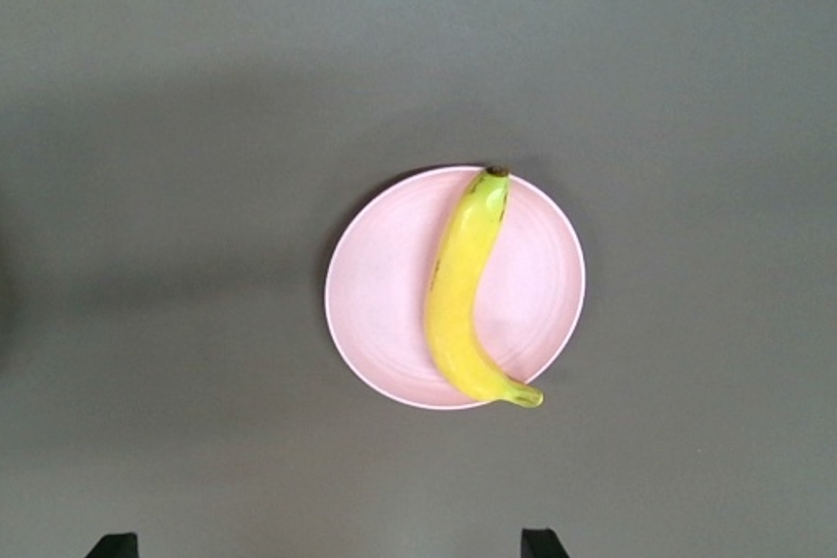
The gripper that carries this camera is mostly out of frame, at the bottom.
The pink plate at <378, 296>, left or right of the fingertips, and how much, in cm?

Roughly 1.8 cm to the right.

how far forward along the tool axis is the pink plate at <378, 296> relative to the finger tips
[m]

About 0.343 m, forward only.

